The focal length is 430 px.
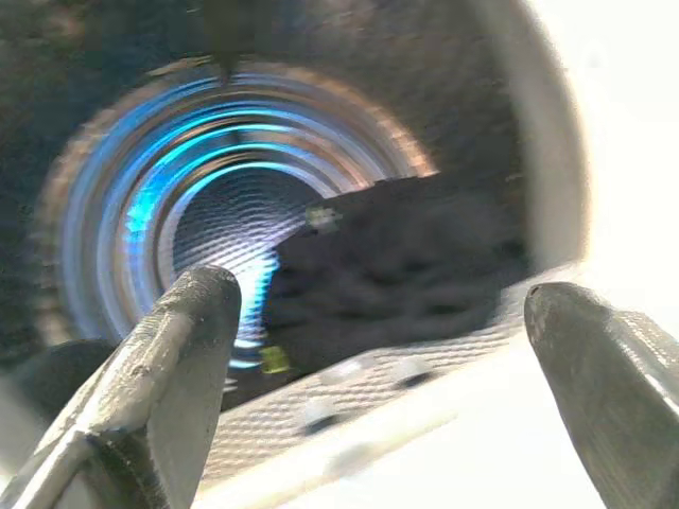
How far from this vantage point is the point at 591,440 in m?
0.076

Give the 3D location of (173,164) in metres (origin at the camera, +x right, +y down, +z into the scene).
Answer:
(-0.275, -0.144, 0.701)

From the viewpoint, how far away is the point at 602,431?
73mm

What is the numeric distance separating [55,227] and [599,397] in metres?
0.674

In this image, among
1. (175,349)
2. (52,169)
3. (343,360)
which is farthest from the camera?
(52,169)

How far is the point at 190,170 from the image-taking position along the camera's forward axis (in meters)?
0.714

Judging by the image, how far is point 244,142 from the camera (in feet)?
2.398

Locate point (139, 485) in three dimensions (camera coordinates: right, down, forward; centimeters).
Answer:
(-2.8, 3.2, 6.0)

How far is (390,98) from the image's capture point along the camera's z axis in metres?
0.664

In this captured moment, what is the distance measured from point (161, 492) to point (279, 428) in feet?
0.662

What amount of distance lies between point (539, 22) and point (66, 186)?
0.599m

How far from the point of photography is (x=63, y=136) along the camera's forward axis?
571 millimetres

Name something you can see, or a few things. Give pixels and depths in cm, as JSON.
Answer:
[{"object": "blue-lit drum", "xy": [201, 200], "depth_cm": 71.3}]

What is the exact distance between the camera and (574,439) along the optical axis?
83mm

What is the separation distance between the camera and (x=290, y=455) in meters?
0.243

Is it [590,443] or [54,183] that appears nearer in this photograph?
[590,443]

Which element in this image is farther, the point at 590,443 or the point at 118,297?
the point at 118,297

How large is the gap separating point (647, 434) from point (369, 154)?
2.292ft
